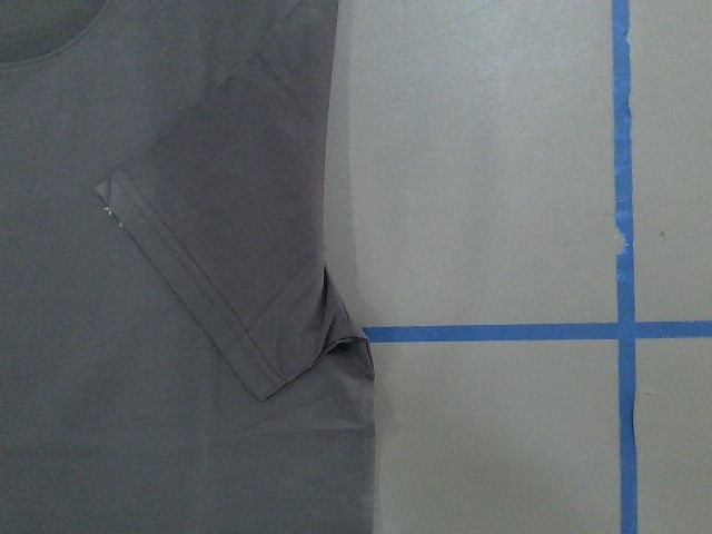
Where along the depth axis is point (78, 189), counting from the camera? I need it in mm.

334 millimeters

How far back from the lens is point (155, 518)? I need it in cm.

33.1 centimeters

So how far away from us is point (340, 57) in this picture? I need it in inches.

12.6 inches

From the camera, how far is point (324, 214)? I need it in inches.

12.7 inches

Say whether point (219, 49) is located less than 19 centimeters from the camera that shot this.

no

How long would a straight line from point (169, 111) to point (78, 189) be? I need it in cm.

7.9 centimeters

